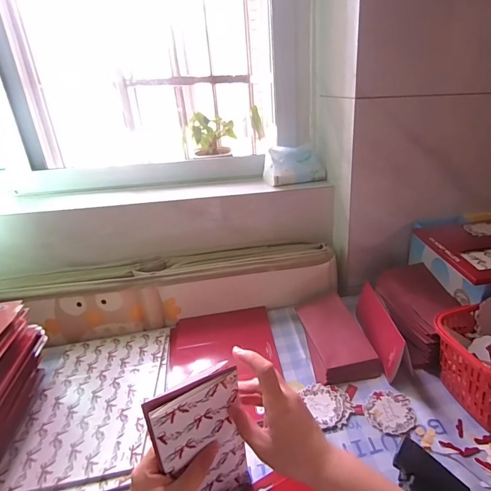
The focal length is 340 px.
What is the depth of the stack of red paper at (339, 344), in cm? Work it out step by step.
Edge pixels: (327, 294), (352, 382)
Physical size ~ 16.6 cm
Size in pixels = sqrt((352 - 327)**2 + (382 - 294)**2) = 91 px
Depth = focal length * physical size / size in pixels = 340 * 16.6 / 91 = 62.0 cm
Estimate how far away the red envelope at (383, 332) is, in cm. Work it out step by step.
Edge pixels: (361, 289), (399, 367)
Physical size ~ 15.2 cm
Size in pixels = sqrt((399 - 361)**2 + (367 - 289)**2) = 87 px
Depth = focal length * physical size / size in pixels = 340 * 15.2 / 87 = 59.4 cm
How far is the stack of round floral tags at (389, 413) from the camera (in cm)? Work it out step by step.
Edge pixels: (363, 414), (416, 414)
Physical size ~ 7.5 cm
Size in pixels = 416 - 363 = 53 px
Depth = focal length * physical size / size in pixels = 340 * 7.5 / 53 = 48.1 cm
